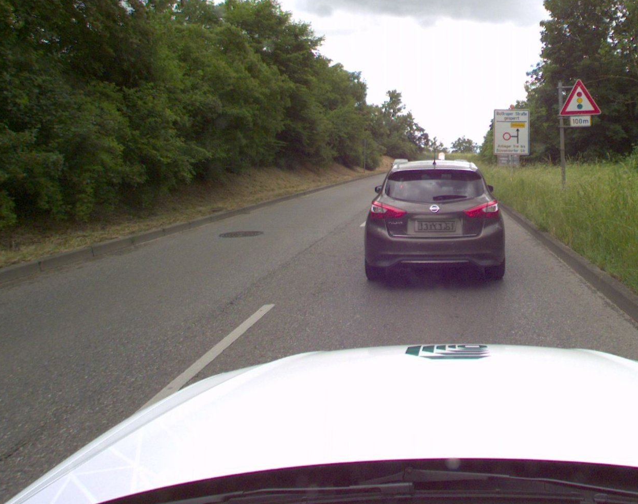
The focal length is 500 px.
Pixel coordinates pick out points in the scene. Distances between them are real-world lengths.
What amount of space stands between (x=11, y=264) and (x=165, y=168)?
5844 mm

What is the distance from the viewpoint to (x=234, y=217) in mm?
13673

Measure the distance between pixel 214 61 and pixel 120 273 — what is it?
32.8 ft

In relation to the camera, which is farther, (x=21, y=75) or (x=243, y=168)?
(x=243, y=168)

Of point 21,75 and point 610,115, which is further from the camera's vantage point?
point 610,115

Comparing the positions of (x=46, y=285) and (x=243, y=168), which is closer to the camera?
(x=46, y=285)

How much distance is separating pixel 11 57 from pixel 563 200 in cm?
990

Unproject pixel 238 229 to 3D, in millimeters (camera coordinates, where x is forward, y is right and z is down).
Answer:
(11645, -1600, -527)

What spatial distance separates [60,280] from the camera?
7510 millimetres

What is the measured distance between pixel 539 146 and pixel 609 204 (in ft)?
112

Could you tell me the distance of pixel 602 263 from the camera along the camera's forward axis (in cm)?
579

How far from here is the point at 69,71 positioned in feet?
39.8

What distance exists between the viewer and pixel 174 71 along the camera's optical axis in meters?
13.8

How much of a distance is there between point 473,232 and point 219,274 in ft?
11.6

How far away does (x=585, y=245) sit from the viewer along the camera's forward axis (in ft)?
21.2

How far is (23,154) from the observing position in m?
9.53

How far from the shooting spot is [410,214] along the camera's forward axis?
5.83m

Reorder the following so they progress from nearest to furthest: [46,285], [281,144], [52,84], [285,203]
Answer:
1. [46,285]
2. [52,84]
3. [285,203]
4. [281,144]

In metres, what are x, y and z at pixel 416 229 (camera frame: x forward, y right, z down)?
(5.85, 1.17, -0.24)

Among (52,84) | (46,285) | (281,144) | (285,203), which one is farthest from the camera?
(281,144)

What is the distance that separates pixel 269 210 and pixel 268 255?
6938mm

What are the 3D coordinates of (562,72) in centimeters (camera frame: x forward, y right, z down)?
(2697, 1481, -1060)

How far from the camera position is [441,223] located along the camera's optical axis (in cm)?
577
